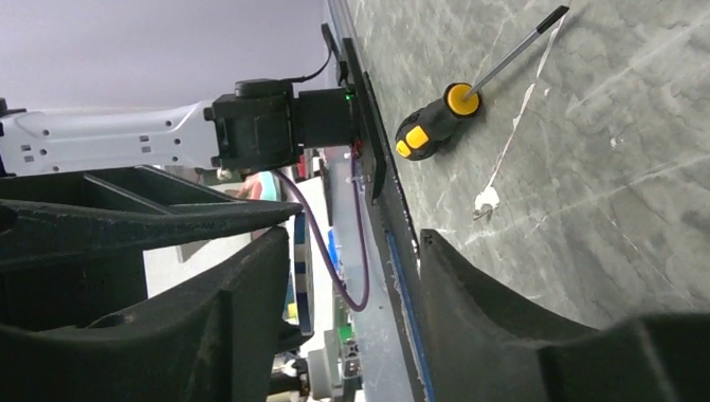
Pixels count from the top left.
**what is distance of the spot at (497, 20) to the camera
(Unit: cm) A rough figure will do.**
18

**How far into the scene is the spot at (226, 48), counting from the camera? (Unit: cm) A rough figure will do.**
72

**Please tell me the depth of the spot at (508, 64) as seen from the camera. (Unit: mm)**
178

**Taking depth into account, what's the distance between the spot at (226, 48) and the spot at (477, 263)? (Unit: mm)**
621

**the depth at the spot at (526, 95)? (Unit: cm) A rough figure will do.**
17

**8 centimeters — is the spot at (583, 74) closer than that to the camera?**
no

